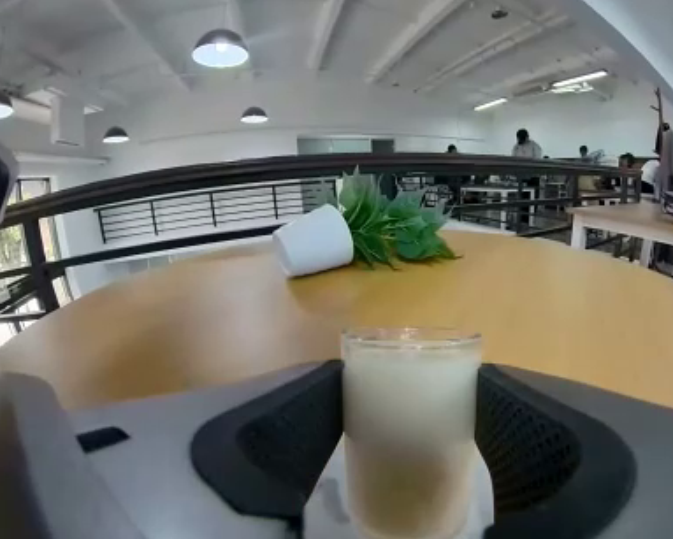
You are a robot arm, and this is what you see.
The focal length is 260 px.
> Locate any cup and estimate the distance from the camera (m). If something is missing from the image, reply "None".
<410, 415>, 0.08 m
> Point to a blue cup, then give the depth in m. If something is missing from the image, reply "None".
None
> Checking: how far is the point at <234, 253> from my camera right now? (in m) Tell me briefly.
Somewhere near 0.61 m.
> Looking at this photo, what's the depth of the point at <635, 109>? (in m) Tell me briefly.
Around 2.32 m.
